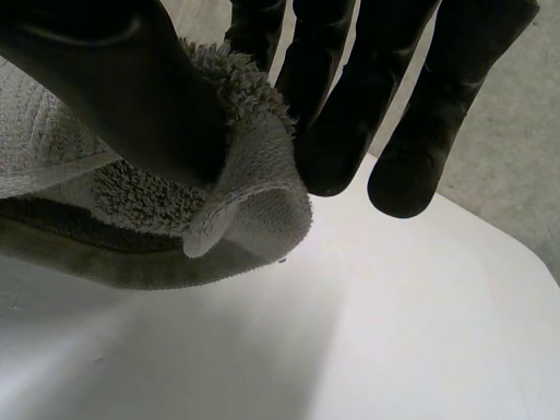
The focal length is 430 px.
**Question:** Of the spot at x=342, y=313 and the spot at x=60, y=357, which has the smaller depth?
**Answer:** The spot at x=60, y=357

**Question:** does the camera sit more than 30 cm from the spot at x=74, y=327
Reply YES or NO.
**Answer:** NO

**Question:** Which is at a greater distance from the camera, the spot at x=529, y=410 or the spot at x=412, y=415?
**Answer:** The spot at x=529, y=410

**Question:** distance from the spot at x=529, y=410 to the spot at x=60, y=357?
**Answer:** 27.8 cm

